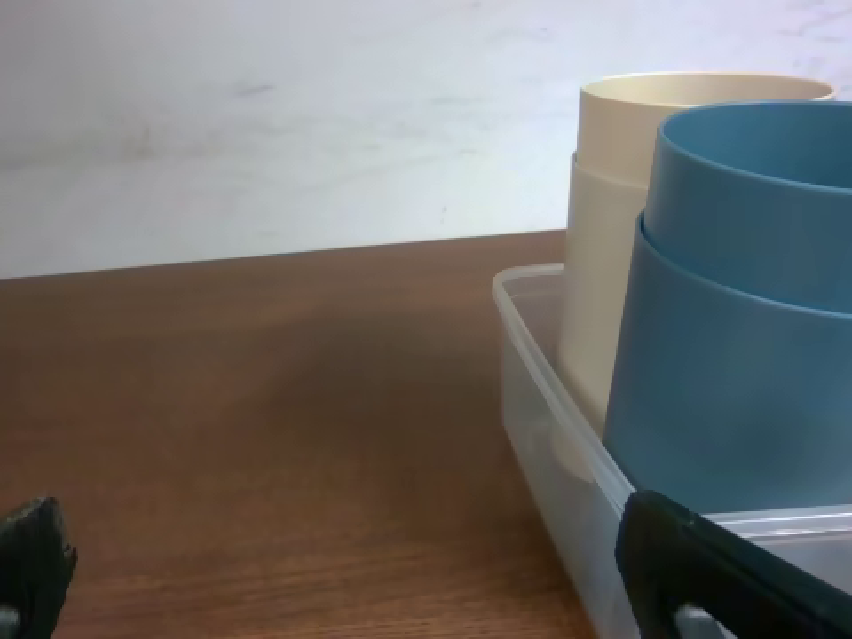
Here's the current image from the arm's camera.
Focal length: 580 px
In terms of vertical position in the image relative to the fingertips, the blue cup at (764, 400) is further up.
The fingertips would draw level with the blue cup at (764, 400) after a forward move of 6.3 centimeters.
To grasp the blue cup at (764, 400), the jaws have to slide right.
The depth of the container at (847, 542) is 17.4 centimeters.
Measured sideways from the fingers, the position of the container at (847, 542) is 15.2 centimeters to the right.
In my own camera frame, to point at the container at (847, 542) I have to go down.
